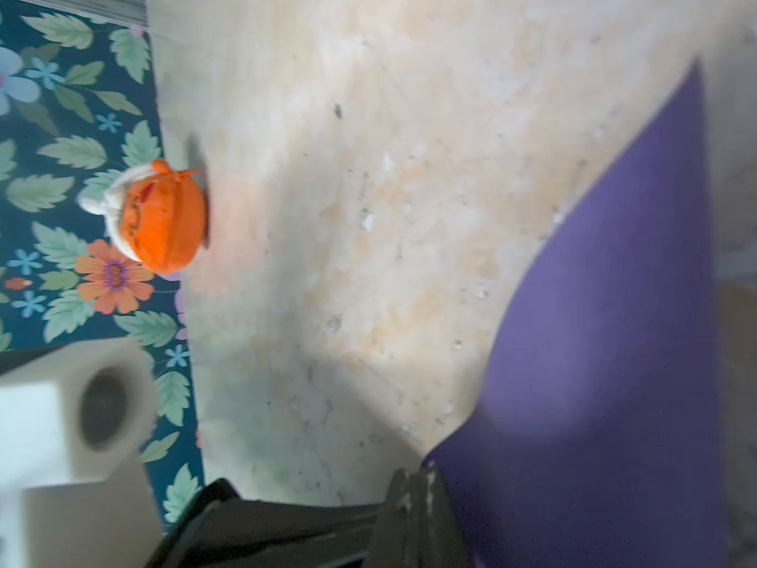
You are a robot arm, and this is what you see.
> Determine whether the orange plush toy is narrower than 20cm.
yes
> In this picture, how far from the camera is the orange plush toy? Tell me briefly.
The camera is separated from the orange plush toy by 31cm.
